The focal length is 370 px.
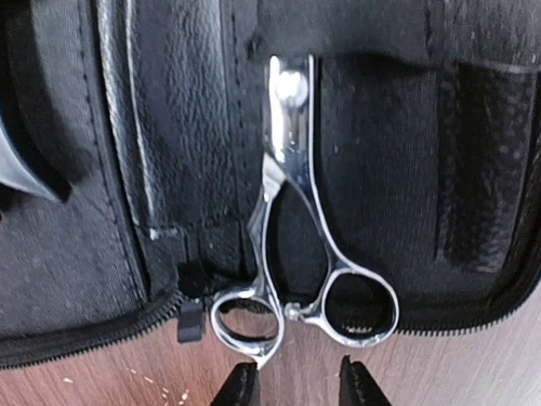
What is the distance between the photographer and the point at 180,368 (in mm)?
131

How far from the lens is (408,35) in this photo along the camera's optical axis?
68mm

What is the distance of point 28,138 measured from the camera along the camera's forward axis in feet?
0.252

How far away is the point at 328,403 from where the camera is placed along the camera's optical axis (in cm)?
16.1

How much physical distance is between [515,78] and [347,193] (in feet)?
0.165

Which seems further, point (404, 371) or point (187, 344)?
point (404, 371)

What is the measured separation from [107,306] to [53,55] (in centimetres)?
7.2

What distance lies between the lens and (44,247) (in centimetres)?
9.1

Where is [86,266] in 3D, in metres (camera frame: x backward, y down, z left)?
(-0.096, 0.019, 0.053)

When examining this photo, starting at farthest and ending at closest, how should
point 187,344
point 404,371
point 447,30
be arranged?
point 404,371, point 187,344, point 447,30

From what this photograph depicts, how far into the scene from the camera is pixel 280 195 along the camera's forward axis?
9.4 centimetres

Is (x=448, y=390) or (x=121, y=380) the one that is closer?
(x=121, y=380)

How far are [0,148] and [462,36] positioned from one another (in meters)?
0.105

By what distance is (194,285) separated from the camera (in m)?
0.102

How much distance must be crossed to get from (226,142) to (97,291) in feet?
0.193

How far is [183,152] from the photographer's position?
0.089 metres

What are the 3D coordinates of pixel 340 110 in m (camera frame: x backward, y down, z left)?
(-0.083, -0.022, -0.016)

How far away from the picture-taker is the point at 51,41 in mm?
71

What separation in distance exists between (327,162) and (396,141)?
0.018m

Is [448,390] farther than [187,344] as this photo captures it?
Yes

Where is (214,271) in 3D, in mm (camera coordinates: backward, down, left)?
(-104, 20, 16)

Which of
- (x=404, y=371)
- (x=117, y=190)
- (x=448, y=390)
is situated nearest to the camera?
(x=117, y=190)
